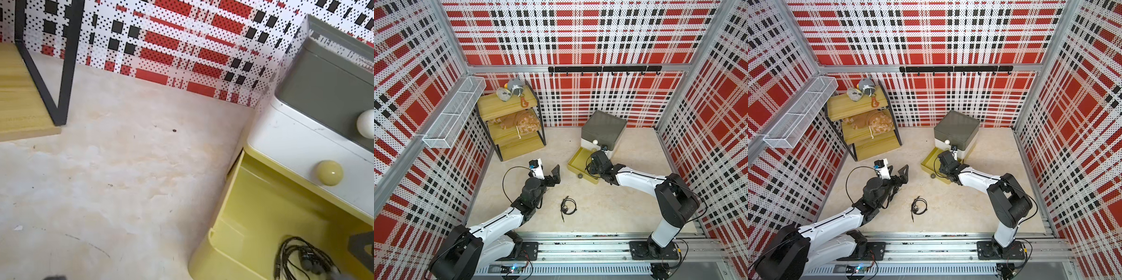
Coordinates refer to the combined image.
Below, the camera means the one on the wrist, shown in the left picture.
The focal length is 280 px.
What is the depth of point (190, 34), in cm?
55.1
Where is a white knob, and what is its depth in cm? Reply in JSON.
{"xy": [373, 123], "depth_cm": 28.3}
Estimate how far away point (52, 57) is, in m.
0.48
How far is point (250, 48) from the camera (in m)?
0.59
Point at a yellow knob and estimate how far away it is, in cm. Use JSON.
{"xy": [329, 172], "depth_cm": 32.2}
